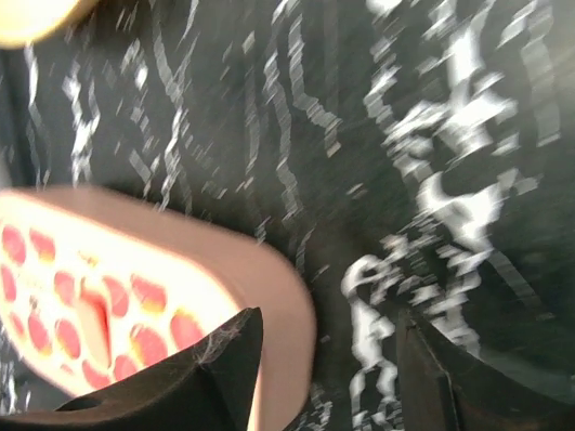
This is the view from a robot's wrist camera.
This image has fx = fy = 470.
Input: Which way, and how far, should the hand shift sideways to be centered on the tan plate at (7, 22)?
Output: left by 16 centimetres
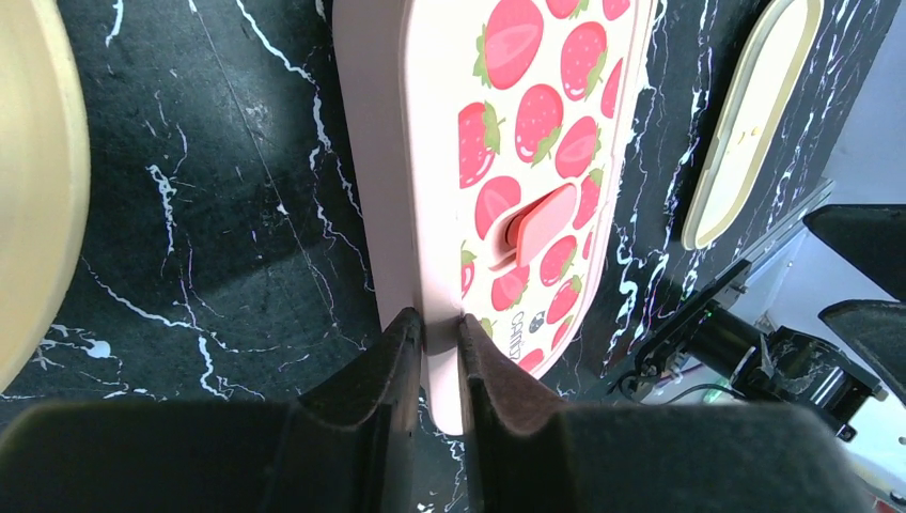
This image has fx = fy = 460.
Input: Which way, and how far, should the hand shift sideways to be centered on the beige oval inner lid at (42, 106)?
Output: left by 8 centimetres
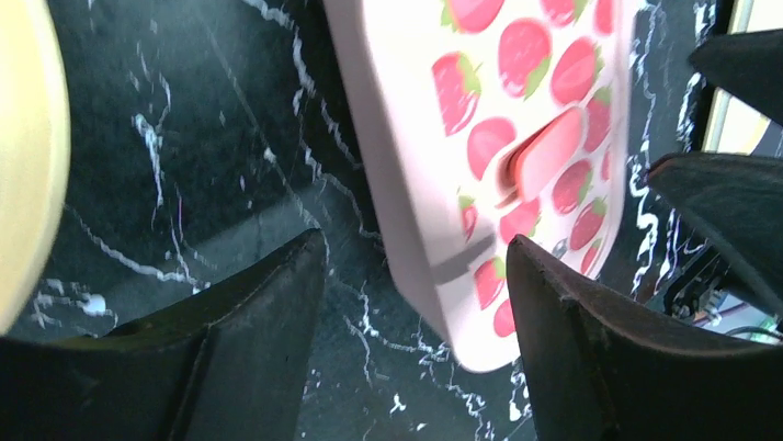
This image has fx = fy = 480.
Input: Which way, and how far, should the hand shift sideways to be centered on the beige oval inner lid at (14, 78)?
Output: left by 8 centimetres
